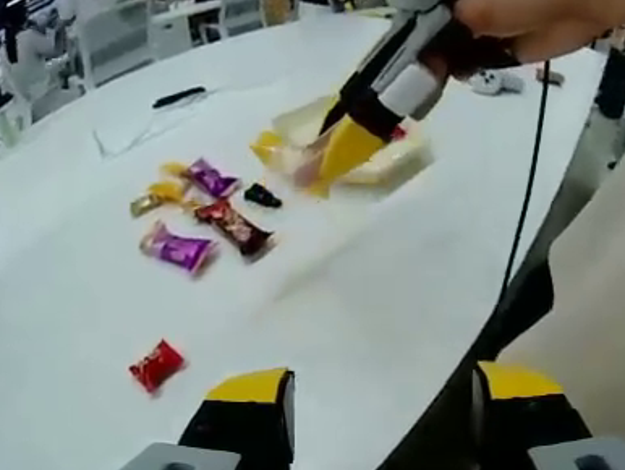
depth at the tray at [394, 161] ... 38 cm.
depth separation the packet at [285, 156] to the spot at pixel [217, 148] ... 25 cm.
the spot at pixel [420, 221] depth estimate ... 34 cm.
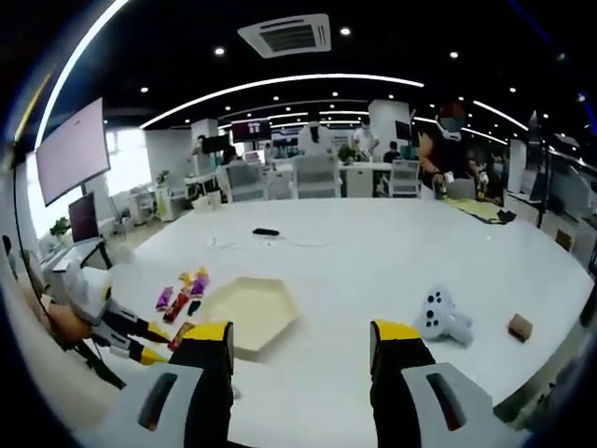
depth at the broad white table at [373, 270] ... 51 cm.
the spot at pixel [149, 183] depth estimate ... 388 cm.
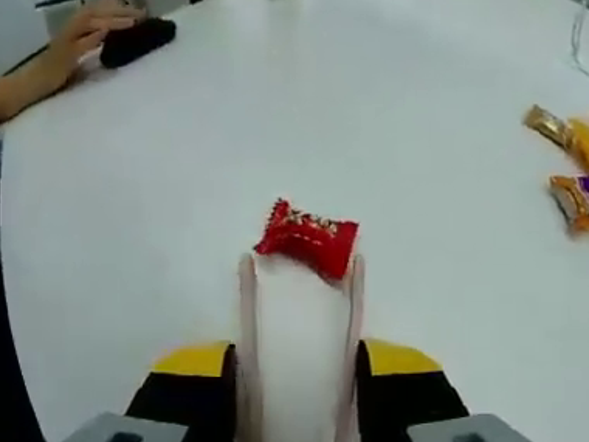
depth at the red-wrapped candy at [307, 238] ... 15 cm.
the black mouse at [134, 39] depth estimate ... 30 cm.
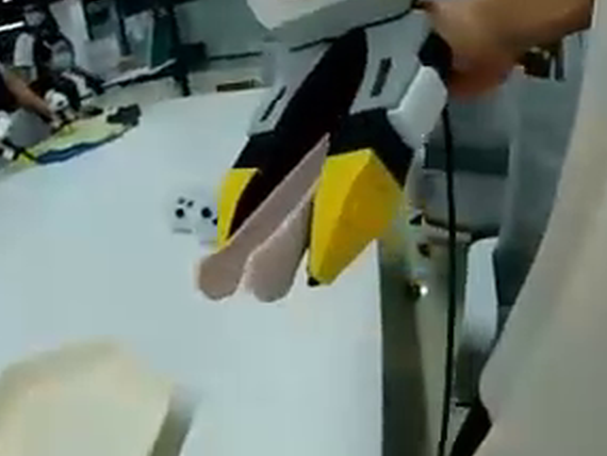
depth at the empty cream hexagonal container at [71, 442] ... 32 cm.
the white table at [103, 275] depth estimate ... 57 cm.
